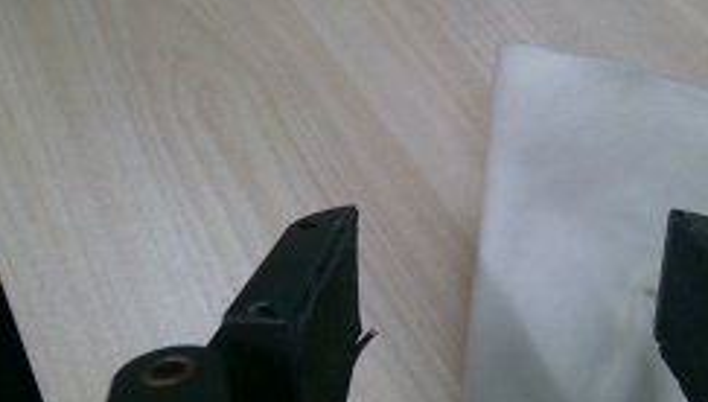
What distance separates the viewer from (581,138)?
5.06 inches

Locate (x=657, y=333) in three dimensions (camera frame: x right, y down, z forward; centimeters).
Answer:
(5.7, 2.5, 11.3)

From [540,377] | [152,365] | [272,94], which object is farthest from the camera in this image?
[272,94]

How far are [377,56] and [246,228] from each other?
0.06 meters

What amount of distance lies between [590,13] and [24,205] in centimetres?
16.4

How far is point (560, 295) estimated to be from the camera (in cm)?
12.5

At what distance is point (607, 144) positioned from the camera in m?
0.13

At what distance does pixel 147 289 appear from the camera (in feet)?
0.56

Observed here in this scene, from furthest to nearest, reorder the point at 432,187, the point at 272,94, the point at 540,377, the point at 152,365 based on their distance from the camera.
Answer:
1. the point at 272,94
2. the point at 432,187
3. the point at 540,377
4. the point at 152,365

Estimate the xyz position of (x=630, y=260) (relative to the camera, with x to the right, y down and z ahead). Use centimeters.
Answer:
(5.6, 1.2, 12.2)

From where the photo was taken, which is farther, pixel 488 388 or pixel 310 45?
pixel 310 45

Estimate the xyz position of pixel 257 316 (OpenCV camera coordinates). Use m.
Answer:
(-0.011, 0.013, 0.074)

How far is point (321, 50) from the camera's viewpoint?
181 millimetres

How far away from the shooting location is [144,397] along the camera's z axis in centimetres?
6.6

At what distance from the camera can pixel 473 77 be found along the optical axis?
0.541ft

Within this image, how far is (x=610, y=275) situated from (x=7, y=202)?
0.536 ft

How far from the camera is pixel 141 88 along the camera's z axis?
194 millimetres

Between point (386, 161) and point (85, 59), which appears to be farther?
point (85, 59)

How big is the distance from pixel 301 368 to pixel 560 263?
7.3 cm

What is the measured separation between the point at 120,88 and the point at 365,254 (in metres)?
0.09

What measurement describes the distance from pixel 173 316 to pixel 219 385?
103mm

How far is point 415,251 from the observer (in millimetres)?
152
